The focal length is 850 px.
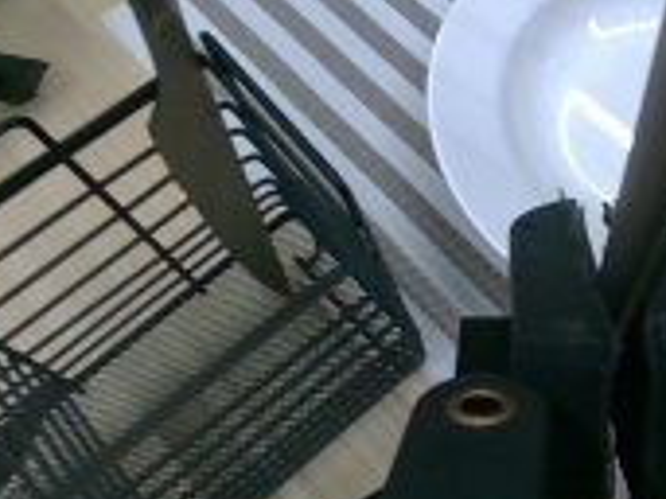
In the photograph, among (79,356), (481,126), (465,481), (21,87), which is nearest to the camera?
(465,481)

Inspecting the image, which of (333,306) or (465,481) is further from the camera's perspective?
(333,306)

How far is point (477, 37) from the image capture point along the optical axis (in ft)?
1.148

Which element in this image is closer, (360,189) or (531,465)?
(531,465)

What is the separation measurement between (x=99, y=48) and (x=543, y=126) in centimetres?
21.4

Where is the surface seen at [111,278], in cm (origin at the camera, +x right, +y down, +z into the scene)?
(-8.7, 1.1, 37.2)

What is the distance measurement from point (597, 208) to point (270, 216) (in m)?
0.136

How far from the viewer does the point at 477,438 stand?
0.217ft

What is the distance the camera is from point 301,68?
399mm

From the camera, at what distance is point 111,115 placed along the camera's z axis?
241mm

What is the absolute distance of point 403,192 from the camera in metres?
0.362

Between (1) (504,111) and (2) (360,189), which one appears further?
(2) (360,189)

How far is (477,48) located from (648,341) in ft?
0.951

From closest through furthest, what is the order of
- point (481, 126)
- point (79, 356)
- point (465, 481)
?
point (465, 481) → point (481, 126) → point (79, 356)

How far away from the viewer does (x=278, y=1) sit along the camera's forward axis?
418mm

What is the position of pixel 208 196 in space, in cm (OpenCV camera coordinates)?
(-3.6, -1.6, 27.4)

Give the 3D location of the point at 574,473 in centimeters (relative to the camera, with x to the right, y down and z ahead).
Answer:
(2.2, 2.1, 7.6)

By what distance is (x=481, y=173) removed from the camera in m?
0.323

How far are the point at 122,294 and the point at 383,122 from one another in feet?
0.421

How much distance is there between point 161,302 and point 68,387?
1.79 inches

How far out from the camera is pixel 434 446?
66 mm

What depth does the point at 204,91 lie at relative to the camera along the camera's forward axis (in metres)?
0.248

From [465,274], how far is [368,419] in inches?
2.68
